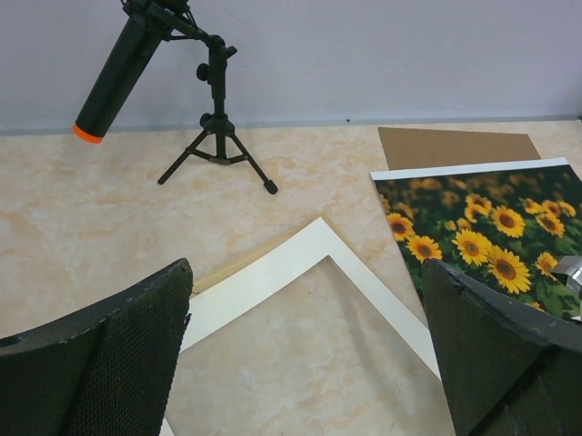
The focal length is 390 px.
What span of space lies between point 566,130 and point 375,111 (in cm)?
40.6

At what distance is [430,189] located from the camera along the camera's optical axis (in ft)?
2.058

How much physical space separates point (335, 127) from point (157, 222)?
1.113 feet

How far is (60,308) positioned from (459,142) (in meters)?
0.665

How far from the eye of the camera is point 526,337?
0.249 ft

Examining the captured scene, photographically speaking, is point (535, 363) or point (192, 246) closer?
point (535, 363)

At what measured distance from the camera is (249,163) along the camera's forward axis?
0.615 m

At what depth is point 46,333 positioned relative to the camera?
0.081 m

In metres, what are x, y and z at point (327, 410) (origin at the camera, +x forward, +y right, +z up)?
(0.427, 0.041, -0.210)

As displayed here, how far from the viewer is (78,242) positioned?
50.8 centimetres

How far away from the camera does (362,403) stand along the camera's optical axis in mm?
434

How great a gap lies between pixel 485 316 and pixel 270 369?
38.7 cm

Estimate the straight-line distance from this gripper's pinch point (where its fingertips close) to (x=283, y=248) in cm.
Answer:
38.2

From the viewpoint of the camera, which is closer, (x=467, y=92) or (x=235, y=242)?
(x=235, y=242)

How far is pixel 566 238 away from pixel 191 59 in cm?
63.8

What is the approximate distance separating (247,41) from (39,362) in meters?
0.572

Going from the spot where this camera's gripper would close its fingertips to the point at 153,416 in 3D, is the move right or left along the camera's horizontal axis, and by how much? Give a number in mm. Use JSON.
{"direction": "left", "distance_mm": 46}

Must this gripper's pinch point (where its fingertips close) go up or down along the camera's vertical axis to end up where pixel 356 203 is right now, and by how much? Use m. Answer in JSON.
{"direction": "up", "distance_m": 0.042}

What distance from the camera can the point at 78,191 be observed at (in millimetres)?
552

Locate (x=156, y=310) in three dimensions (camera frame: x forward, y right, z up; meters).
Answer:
(0.115, -0.039, -0.027)

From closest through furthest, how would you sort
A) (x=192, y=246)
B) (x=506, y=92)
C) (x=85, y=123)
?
1. (x=85, y=123)
2. (x=192, y=246)
3. (x=506, y=92)

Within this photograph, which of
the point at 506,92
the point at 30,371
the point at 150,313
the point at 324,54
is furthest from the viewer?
the point at 506,92

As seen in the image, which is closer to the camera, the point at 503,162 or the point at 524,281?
the point at 524,281

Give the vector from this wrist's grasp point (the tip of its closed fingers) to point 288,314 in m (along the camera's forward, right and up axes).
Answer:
(0.334, -0.009, -0.099)

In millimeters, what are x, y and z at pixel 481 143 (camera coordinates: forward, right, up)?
(705, 350, 136)

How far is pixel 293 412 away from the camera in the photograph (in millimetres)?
422

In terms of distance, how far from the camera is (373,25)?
0.575 m
